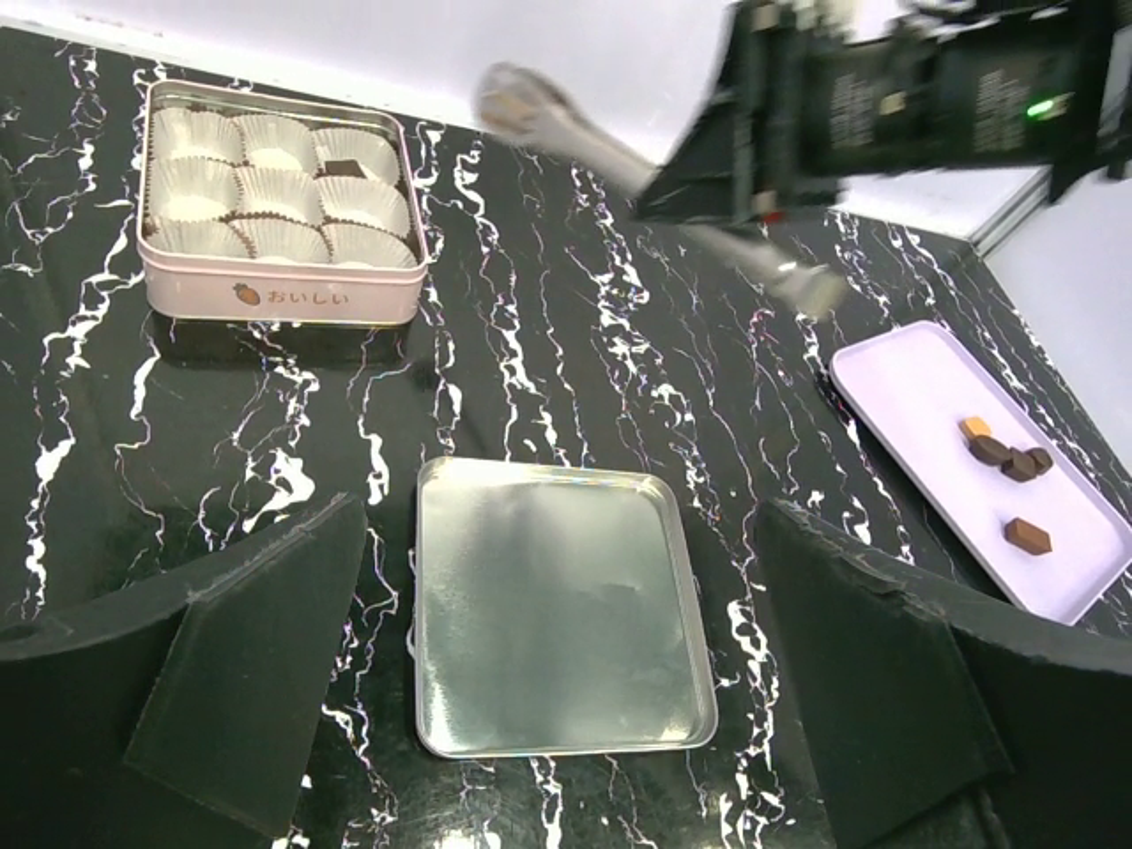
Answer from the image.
Question: Pulling the pink tin box seen at (206, 131) toward the side edge of the photo it's farthest from: left or right?
Answer: Right

Question: One statement says the pale lavender rectangular tray seen at (910, 381) is right of the image centre; another says it is left. Which should be accepted, the second or the first?
Answer: The first

